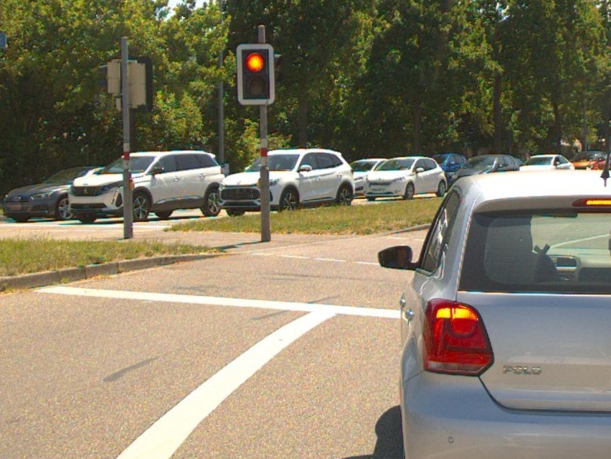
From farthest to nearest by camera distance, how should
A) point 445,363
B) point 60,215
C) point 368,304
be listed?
point 60,215 > point 368,304 > point 445,363

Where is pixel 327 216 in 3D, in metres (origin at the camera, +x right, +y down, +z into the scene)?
(0.49, -0.27, 25.64)

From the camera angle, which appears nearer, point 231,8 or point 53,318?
point 53,318

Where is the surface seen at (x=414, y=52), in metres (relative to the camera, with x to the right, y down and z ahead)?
(5.14, -7.99, 54.31)

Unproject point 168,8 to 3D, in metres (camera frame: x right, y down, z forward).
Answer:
(-4.40, -6.78, 37.51)

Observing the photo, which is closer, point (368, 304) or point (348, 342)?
point (348, 342)

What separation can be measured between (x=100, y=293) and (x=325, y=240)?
7.40 meters

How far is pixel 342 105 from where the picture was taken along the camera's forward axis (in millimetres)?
56256

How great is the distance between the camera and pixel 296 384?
8.00 metres

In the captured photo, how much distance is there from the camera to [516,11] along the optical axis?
5769cm

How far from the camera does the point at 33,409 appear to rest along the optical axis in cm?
730

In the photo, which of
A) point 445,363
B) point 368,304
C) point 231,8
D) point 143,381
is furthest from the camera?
point 231,8

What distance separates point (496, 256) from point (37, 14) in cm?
3682

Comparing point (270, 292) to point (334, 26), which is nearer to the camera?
point (270, 292)

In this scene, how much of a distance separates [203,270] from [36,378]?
7446 mm

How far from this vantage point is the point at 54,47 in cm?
4143

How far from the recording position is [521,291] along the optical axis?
4.02 m

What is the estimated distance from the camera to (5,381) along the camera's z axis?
8.22 meters

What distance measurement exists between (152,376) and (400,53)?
1949 inches

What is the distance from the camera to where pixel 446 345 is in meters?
4.12

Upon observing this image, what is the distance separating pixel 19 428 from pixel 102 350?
255 cm

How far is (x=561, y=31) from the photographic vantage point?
6252 centimetres

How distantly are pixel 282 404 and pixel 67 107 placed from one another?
33761 mm
